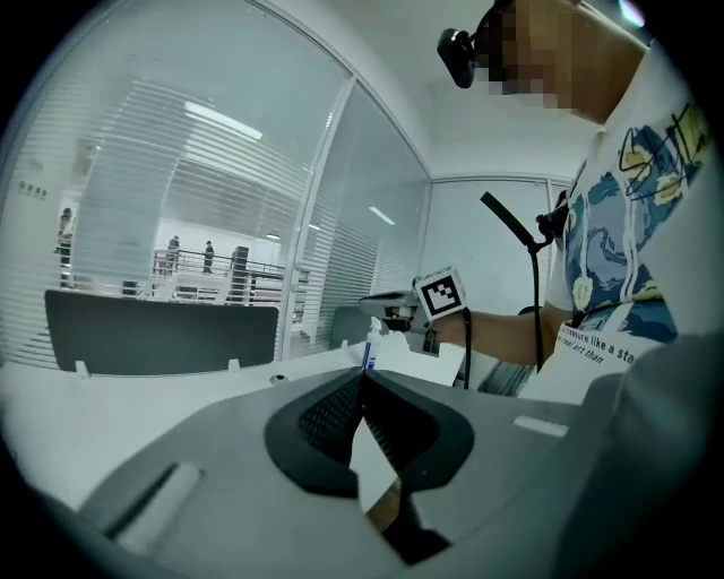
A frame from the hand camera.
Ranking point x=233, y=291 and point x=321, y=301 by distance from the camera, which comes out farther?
Point x=321, y=301
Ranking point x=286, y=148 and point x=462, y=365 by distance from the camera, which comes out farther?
Point x=462, y=365
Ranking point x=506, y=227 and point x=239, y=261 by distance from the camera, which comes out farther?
Point x=506, y=227
